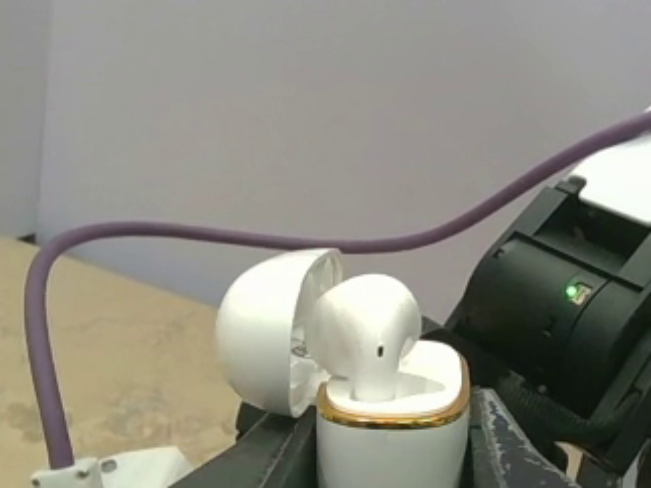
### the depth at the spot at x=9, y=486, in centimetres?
52.9 centimetres

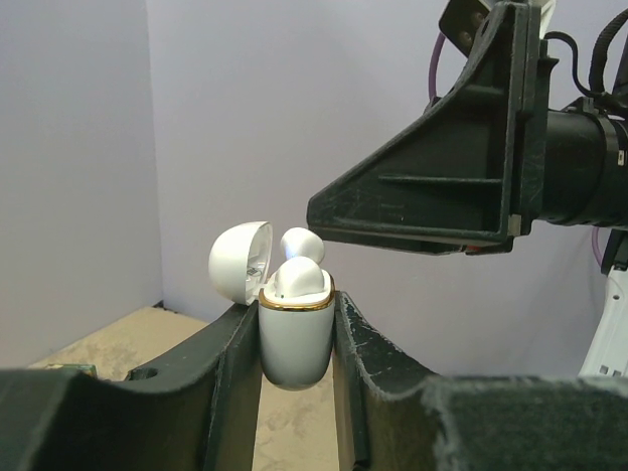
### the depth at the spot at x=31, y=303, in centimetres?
64.7 centimetres

